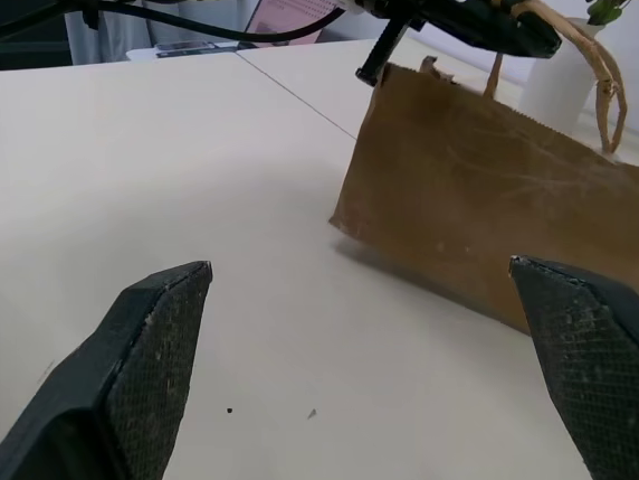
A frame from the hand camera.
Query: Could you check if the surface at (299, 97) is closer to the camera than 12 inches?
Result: No
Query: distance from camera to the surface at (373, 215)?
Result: Roughly 12.5 inches
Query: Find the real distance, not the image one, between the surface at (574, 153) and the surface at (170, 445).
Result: Roughly 10.7 inches
